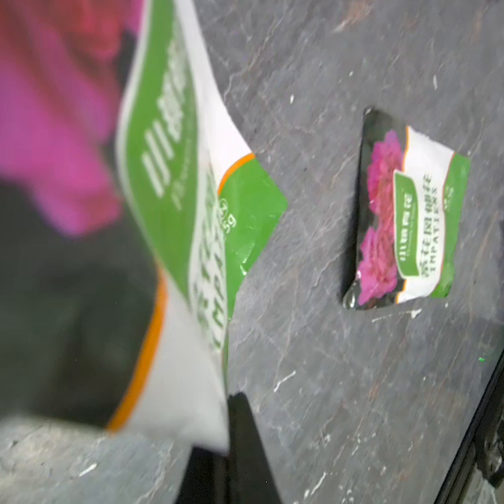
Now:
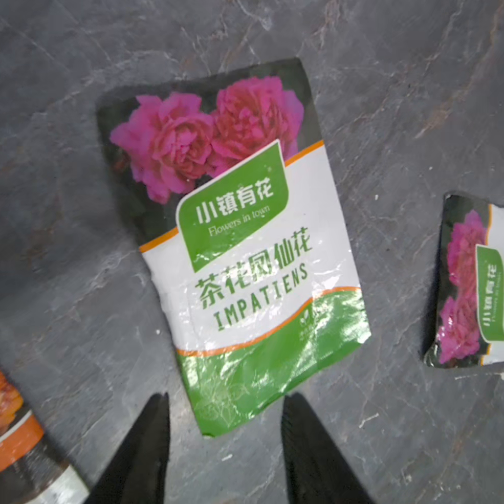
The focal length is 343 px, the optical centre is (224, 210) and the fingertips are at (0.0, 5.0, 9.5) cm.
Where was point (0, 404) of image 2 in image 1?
out of view
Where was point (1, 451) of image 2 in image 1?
out of view
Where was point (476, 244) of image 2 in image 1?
[394, 170]
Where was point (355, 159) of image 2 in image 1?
[265, 41]
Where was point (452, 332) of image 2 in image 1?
[372, 268]
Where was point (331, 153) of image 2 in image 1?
[233, 24]
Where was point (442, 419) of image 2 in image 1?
[360, 367]
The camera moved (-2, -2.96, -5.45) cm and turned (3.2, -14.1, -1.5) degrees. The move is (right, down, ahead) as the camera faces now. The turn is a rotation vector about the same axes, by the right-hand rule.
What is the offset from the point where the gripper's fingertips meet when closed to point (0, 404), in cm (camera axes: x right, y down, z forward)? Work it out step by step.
Same point in image 1: out of view, so can't triangulate
Depth by eye ≈ 12.4 cm
Right of the camera ≈ -8.1 cm
Down from the camera ≈ 6.6 cm
From the fingertips = (right, down, depth) − fingertips = (-8.1, 6.6, 12.4) − (0.0, 5.0, 9.5) = (-8.1, 1.6, 2.9) cm
Between the fingers? no
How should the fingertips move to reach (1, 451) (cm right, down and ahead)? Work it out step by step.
Same point in image 1: out of view, so can't triangulate
Depth by eye ≈ 12.5 cm
Right of the camera ≈ -8.1 cm
Down from the camera ≈ 8.2 cm
From the fingertips = (right, down, depth) − fingertips = (-8.1, 8.2, 12.5) − (0.0, 5.0, 9.5) = (-8.1, 3.2, 3.0) cm
Between the fingers? no
